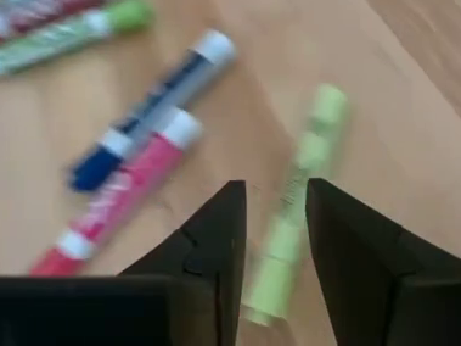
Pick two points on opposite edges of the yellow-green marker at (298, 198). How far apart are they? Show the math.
Physical size ≈ 12.2 cm
Opposite edges: (260, 323), (333, 86)
Apparent size = √((333 - 260)² + (323 - 86)²) = 248 px
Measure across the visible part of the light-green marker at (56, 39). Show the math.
Physical size ≈ 2.0 cm
Opposite edges: (51, 24), (61, 54)
Apparent size = √((61 - 51)² + (54 - 24)²) = 32 px
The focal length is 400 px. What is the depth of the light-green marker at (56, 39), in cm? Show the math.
Distance from the camera = focal length × physical size / apparent size = 400 × 2.0 / 32 = 25.0 cm
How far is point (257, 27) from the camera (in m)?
0.256
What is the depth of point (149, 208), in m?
0.213
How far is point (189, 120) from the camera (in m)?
0.215
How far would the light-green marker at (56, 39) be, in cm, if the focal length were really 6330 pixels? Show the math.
Distance from the camera = focal length × physical size / apparent size = 6330 × 2.0 / 32 = 395.6 cm
